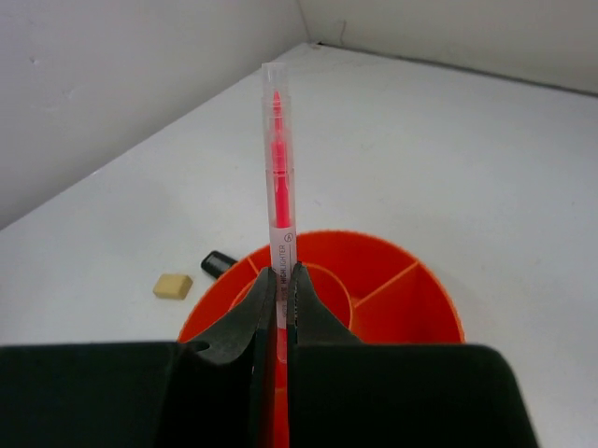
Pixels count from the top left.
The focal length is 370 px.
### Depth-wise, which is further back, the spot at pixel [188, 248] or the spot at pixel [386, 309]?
spot at pixel [188, 248]

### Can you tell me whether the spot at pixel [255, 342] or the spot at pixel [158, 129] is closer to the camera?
spot at pixel [255, 342]

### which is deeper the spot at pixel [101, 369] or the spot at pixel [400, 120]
spot at pixel [400, 120]

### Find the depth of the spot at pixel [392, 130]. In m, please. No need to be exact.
0.44

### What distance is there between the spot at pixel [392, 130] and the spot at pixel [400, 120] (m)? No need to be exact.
0.02

